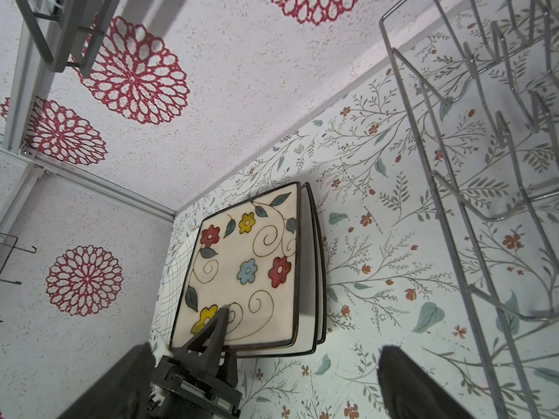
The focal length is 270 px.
The point at column 446, row 259 vs the point at column 333, row 244, which is nearer the lens?
The point at column 446, row 259.

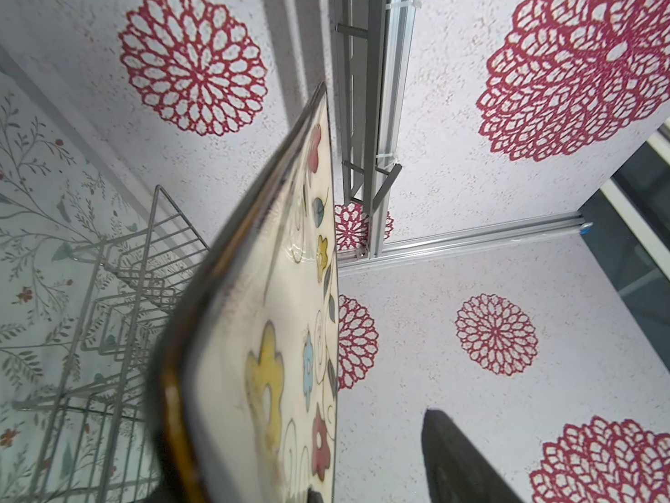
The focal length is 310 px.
The point at column 134, row 459 vs the point at column 420, row 352, which is nearer the lens?
The point at column 134, row 459.

